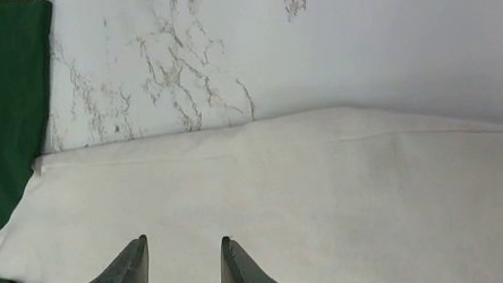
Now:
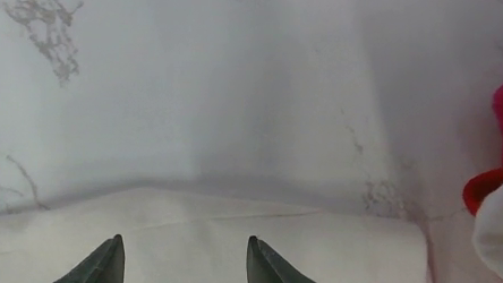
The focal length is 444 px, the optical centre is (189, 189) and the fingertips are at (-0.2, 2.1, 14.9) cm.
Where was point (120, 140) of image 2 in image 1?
[330, 65]
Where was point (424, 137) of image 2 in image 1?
out of view
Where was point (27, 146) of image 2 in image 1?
[253, 71]
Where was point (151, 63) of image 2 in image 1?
out of view
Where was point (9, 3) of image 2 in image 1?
out of view
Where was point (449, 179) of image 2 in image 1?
out of view
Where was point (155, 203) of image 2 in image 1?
[350, 117]
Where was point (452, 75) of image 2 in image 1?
out of view
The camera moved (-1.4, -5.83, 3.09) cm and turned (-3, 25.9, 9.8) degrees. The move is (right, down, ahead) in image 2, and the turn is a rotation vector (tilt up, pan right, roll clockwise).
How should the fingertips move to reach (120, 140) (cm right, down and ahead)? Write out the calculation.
In image 1: (330, 65)
Lens distortion: small
Without the rotation = (330, 65) rotated by (3, -25.9, -9.8) degrees = (101, 38)
Shift in y = 38 - 140 = -102 px
Pixels from centre = 38 - 189 = -151 px
Depth = (focal length · move down - pixels from centre · move ahead) / shift = (444 · (-5.83) - (-151) · 3.09) / (-102) = (-2588.52 - (-466.59)) / (-102) = -2121.93 / (-102) = 20.8 cm
Right of the camera = (x - centre x) · depth / focal length = (120 - 189) · 20.8 / 444 = -3.2 cm
Down from the camera = (y - centre y) · depth / focal length = (140 - 189) · 20.8 / 444 = -2.3 cm
From the fingertips = (right, down, depth) - fingertips = (-3.2, -2.3, 20.8) - (-0.2, 2.1, 14.9) = (-3.0, -4.4, 5.9) cm
Between the fingers? no
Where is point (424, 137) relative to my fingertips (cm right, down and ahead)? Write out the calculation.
In image 1: out of view, so can't triangulate
Estimated depth ≈ 18.2 cm
Right of the camera = (x - centre x) · depth / focal length = (424 - 189) · 18.2 / 444 = 9.6 cm
Down from the camera = (y - centre y) · depth / focal length = (137 - 189) · 18.2 / 444 = -2.1 cm
From the fingertips = (right, down, depth) - fingertips = (9.6, -2.1, 18.2) - (-0.2, 2.1, 14.9) = (9.8, -4.2, 3.3) cm
Between the fingers? no
